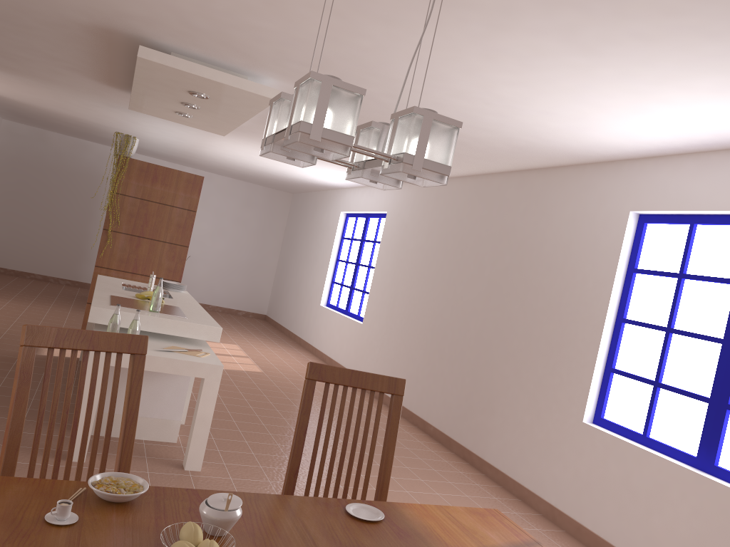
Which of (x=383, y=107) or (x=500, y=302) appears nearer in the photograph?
(x=383, y=107)

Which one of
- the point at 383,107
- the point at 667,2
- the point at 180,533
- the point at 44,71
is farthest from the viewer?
the point at 44,71

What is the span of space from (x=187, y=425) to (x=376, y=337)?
3191 millimetres

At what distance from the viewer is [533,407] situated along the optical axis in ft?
15.3

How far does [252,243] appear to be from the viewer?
39.4 feet

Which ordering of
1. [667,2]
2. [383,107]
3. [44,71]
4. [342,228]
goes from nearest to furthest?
[667,2] → [383,107] → [44,71] → [342,228]

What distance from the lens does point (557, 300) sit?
4.66 meters

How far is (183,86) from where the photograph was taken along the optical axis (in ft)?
14.5

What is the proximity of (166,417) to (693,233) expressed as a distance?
3.49 m

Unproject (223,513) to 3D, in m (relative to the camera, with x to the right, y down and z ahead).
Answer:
(-0.31, 0.53, 1.39)

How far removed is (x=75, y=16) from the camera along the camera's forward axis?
381 cm

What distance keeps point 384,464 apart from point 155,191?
18.1 feet

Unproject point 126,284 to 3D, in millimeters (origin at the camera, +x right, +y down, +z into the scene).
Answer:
(-2131, 99, 5650)

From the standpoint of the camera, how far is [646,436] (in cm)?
382

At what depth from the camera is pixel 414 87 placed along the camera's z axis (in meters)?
3.72

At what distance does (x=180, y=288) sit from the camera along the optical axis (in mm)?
5939

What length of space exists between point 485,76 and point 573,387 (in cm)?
224

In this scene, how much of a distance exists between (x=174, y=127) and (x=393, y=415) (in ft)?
19.9

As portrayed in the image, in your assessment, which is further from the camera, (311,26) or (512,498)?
(512,498)

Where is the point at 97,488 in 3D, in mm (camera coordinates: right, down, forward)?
(-606, 488, 1430)

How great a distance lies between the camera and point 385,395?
6881 millimetres

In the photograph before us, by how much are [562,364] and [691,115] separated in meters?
1.95

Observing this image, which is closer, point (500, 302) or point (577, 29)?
point (577, 29)
